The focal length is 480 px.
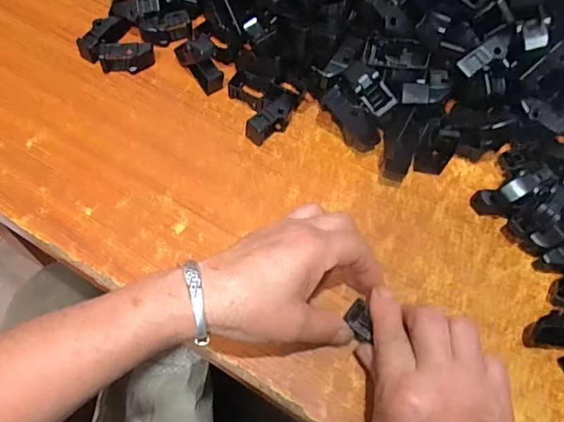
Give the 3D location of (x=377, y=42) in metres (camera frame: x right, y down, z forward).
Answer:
(0.076, -0.140, 0.425)

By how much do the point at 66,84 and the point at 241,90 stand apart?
0.17 metres

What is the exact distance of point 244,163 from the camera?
16.43 inches

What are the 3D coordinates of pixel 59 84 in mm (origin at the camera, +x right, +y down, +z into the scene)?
(-213, -122, 442)

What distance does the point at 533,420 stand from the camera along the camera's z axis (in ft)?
1.12

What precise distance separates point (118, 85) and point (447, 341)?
35.1cm

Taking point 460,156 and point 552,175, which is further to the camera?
point 460,156

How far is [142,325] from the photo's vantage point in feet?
0.88

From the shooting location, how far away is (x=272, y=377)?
0.34 m

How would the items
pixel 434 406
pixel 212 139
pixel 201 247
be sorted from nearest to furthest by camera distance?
pixel 434 406 → pixel 201 247 → pixel 212 139

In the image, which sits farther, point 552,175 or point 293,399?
point 552,175

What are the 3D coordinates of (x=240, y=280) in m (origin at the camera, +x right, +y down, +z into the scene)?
(-0.026, 0.042, 0.289)

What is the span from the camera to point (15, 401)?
0.24 m

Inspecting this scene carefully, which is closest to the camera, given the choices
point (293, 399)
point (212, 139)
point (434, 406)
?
point (434, 406)

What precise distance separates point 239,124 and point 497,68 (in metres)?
0.21

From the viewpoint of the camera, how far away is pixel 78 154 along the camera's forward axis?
1.339 ft

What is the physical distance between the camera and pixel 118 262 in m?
0.36

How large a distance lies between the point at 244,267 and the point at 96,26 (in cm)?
30.4

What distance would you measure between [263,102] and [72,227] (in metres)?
0.20

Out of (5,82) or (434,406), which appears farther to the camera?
(5,82)

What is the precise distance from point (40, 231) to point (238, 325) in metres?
0.20

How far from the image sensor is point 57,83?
0.44m

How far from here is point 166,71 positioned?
18.07 inches
